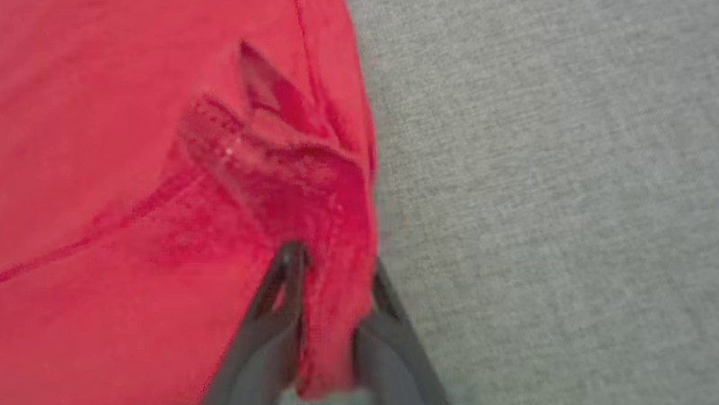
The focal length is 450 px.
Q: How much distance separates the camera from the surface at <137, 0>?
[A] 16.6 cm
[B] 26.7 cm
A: [A] 16.6 cm
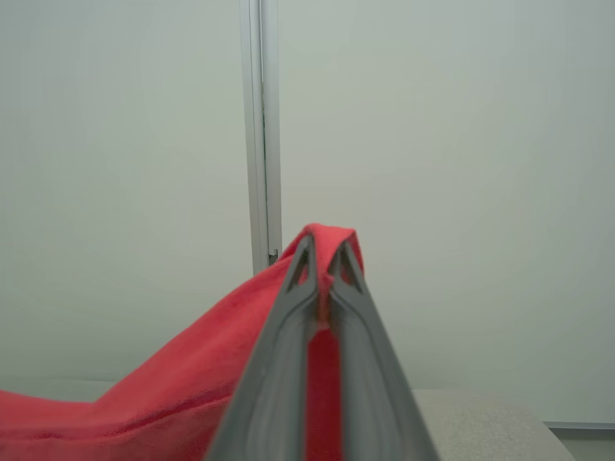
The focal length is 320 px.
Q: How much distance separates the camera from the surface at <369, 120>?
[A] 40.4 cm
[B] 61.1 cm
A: [B] 61.1 cm
